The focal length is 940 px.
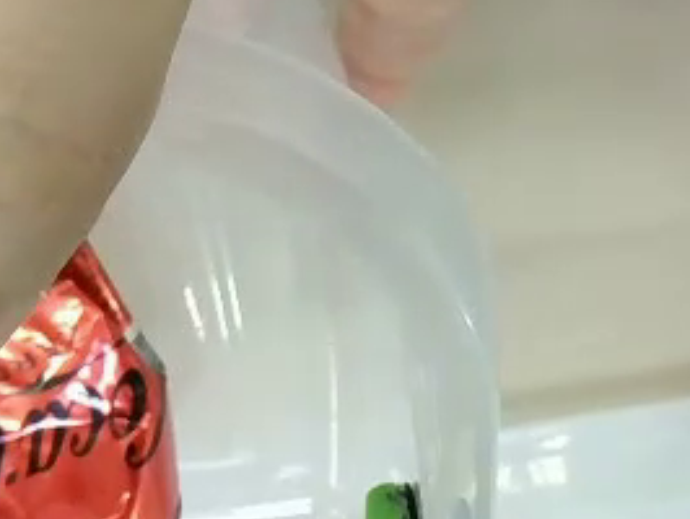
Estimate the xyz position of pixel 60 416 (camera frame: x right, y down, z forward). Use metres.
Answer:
(-0.059, 0.032, 0.187)

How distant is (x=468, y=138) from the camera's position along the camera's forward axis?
1.032 ft

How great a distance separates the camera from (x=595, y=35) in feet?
0.955

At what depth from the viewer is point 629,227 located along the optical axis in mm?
338

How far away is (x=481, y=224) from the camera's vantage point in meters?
0.336

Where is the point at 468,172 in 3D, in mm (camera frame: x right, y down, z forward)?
(42, -30, 322)

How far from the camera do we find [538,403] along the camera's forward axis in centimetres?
39.5

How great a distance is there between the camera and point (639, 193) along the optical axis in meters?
0.329

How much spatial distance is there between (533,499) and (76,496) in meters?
0.230

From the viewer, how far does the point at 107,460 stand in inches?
7.45

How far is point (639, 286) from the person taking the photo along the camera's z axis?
356mm

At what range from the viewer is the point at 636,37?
11.47 inches

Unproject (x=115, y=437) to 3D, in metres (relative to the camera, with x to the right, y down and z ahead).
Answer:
(-0.048, 0.036, 0.189)
